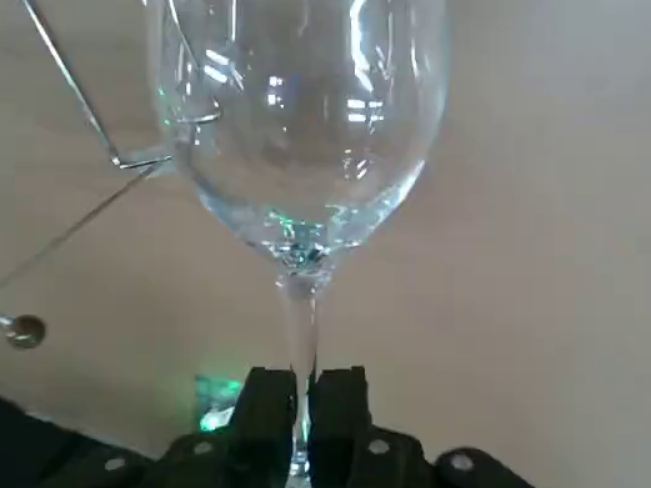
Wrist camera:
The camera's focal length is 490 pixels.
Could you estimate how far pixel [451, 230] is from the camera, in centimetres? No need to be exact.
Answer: Roughly 45 cm from the viewpoint.
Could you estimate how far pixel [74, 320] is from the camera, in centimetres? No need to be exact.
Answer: Roughly 68 cm from the viewpoint.
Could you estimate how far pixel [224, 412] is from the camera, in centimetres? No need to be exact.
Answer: Roughly 70 cm from the viewpoint.
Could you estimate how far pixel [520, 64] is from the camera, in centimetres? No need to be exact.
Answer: Roughly 36 cm from the viewpoint.
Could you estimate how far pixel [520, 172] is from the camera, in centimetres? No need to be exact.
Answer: Roughly 41 cm from the viewpoint.
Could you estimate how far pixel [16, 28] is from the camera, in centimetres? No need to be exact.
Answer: Roughly 45 cm from the viewpoint.
